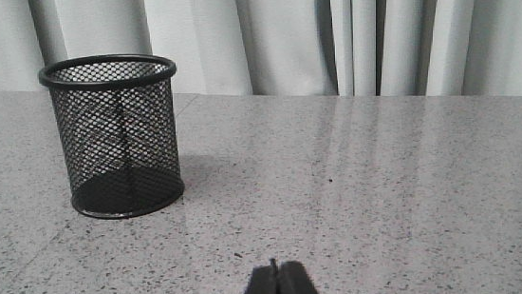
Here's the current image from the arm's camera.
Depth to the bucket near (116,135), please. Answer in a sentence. From the lens, the bucket near (116,135) is about 30.1 centimeters away.
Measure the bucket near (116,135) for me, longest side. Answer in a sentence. The true length of the bucket near (116,135), not its pixel size, is 12.6 centimeters.
